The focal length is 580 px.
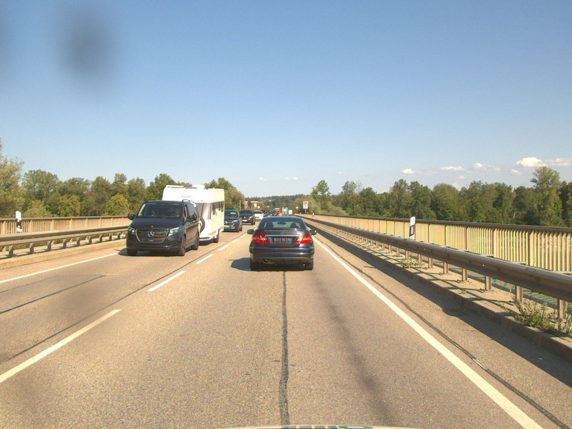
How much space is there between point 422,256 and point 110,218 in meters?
19.1

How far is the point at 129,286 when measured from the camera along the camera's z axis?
11.6 meters

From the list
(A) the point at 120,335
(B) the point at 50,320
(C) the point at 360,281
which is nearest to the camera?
(A) the point at 120,335

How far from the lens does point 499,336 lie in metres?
6.87

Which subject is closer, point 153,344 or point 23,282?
point 153,344

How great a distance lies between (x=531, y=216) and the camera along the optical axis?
10.7 metres

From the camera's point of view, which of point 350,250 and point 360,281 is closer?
point 360,281

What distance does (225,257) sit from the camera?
60.9 ft

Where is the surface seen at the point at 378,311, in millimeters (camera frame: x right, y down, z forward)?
(1352, 1357, 8435)

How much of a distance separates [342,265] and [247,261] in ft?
10.4

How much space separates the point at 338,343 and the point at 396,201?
892 cm

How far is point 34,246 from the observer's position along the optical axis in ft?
58.4

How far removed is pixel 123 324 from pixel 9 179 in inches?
648

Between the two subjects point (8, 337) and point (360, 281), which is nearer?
point (8, 337)

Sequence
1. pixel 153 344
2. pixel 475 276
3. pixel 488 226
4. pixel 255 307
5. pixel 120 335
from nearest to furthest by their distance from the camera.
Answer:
pixel 153 344
pixel 120 335
pixel 255 307
pixel 475 276
pixel 488 226

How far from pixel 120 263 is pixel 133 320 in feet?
28.8

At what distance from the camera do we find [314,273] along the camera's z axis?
13.8m

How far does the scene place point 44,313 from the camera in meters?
8.61

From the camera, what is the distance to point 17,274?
45.0 feet

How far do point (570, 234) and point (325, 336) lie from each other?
5.02 m

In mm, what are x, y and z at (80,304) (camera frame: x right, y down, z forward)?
(-3324, 1381, 9421)

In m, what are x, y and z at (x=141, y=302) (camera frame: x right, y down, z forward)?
(-2.32, 1.36, 9.33)

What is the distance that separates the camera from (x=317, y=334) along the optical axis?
23.1ft
